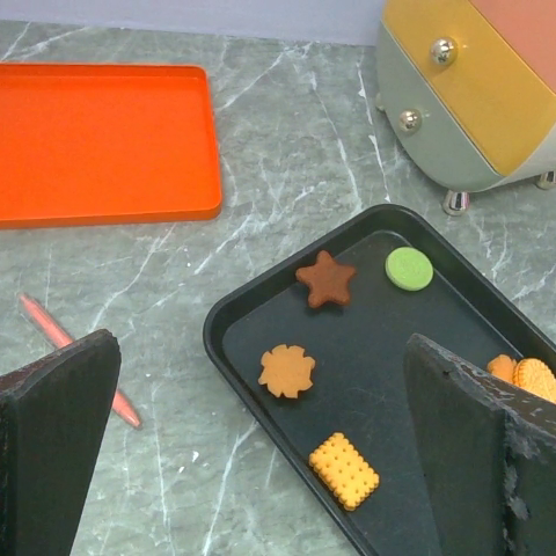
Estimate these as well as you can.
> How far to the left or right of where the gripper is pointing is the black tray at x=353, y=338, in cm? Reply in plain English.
It comes to 6.8 centimetres right.
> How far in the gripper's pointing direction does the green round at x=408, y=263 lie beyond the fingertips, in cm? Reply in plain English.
22.5 centimetres.
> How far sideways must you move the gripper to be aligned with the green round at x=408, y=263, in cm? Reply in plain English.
Roughly 12.3 centimetres right for the green round at x=408, y=263.
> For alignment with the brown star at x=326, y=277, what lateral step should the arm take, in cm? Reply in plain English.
About 4.5 centimetres right.
